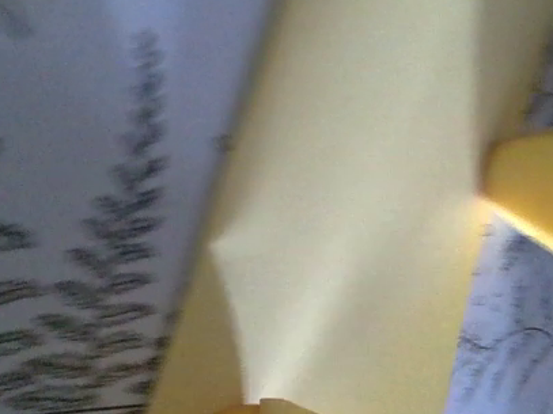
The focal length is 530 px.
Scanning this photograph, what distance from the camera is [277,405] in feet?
0.284

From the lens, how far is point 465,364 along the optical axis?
16.4cm

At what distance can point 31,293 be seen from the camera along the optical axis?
5.9 cm

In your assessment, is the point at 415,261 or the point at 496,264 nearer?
the point at 415,261

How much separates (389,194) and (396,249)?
14 millimetres

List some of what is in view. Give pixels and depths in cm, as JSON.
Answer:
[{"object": "paper", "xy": [382, 154], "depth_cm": 10.4}]

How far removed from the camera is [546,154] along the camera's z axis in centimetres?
12.7

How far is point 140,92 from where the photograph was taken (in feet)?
0.210

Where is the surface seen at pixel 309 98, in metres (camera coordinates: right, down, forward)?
(0.005, -0.017, 0.085)

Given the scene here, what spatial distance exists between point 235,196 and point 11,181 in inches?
1.27

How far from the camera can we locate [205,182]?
0.074 m

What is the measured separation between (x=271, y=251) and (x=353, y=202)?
0.022 m

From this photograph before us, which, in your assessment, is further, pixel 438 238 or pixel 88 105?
pixel 438 238

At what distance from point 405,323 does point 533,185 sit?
4.5cm

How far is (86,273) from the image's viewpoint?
0.063 metres

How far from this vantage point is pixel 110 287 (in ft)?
0.218

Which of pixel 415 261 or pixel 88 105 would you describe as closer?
pixel 88 105

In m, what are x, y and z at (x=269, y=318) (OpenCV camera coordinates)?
(-0.001, 0.019, 0.090)
